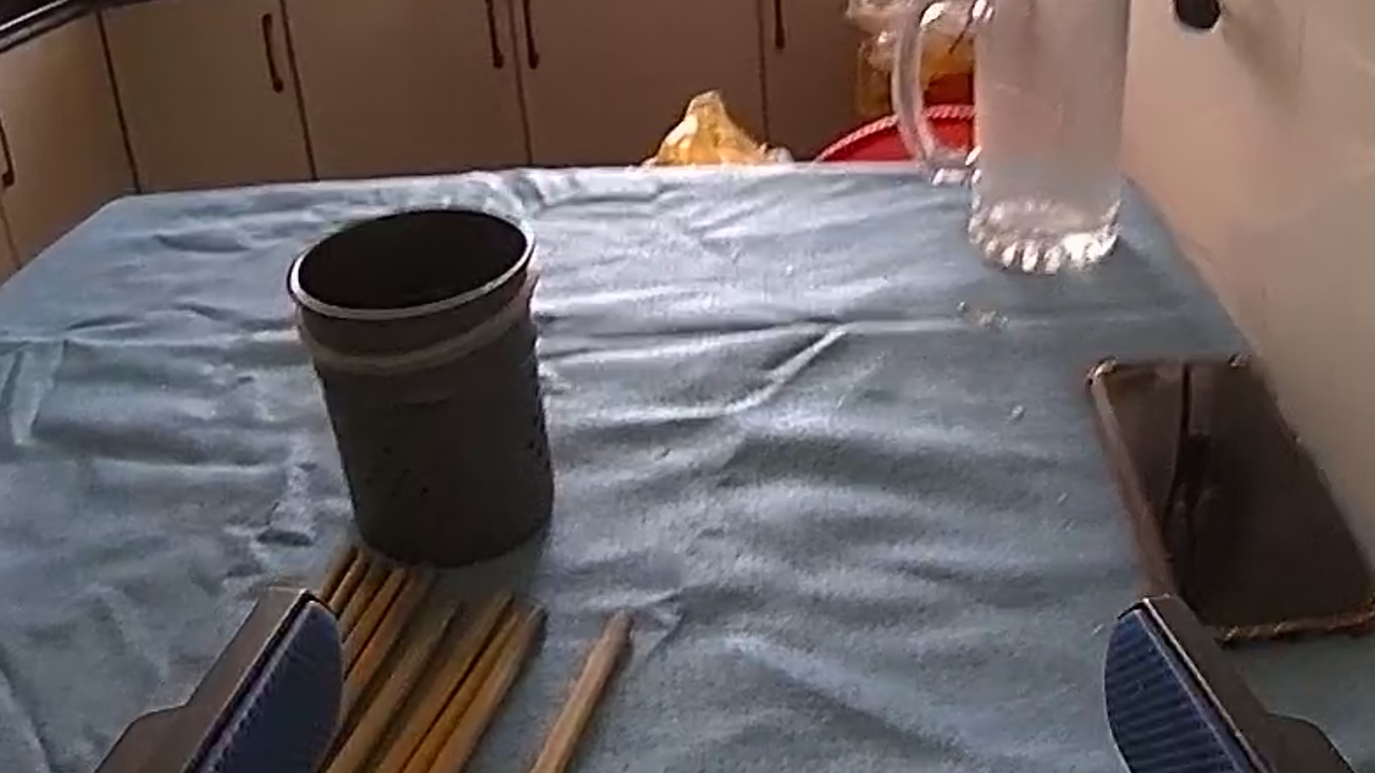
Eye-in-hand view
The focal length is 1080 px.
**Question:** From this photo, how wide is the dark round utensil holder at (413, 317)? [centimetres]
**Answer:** 7.0

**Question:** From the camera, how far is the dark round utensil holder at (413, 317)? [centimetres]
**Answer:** 30.9

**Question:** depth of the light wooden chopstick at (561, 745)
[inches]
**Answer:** 11.0

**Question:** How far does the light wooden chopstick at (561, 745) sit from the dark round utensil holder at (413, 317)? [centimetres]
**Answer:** 13.0

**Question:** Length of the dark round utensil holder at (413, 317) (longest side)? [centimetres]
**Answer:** 12.5

